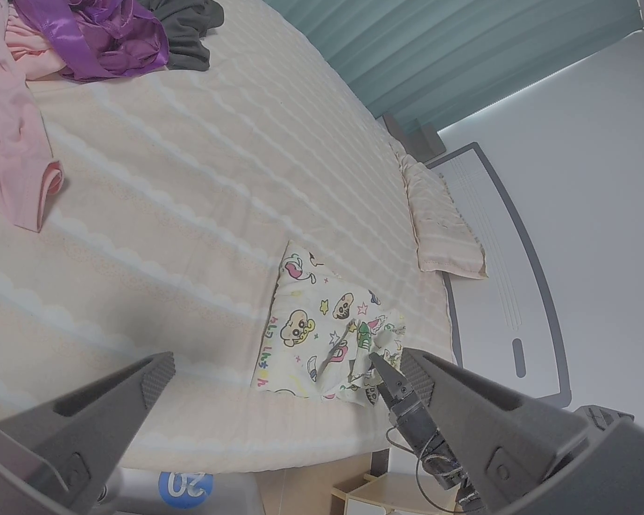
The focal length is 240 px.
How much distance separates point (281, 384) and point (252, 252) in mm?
165

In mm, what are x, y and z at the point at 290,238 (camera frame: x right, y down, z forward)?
(-48, -30, 374)

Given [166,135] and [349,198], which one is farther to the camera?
[349,198]

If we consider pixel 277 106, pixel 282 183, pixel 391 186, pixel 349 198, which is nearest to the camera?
pixel 282 183

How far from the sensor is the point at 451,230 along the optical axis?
40.29 inches

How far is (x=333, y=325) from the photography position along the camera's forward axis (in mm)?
346

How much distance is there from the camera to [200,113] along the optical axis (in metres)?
0.294

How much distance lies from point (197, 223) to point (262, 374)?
7.44 inches

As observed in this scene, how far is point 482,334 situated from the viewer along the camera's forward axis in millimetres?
938

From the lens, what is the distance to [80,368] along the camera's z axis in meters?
0.126

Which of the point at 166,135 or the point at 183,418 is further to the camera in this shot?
the point at 166,135

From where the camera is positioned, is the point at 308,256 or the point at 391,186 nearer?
the point at 308,256

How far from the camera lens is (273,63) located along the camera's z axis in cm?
53.1

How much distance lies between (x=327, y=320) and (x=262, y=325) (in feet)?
0.306

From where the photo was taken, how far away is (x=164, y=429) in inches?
6.46

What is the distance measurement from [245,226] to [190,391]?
0.207 meters

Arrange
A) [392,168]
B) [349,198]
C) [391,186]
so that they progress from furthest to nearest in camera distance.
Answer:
[392,168], [391,186], [349,198]

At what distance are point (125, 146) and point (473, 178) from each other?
5.192 feet

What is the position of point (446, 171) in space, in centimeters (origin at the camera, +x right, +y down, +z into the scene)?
(80.0, -52.6, 141.1)

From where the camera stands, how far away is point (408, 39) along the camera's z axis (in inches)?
41.87

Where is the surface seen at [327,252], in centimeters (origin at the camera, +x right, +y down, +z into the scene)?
(1.0, -0.9, 44.1)

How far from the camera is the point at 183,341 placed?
0.205m

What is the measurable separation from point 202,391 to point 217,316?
0.079m
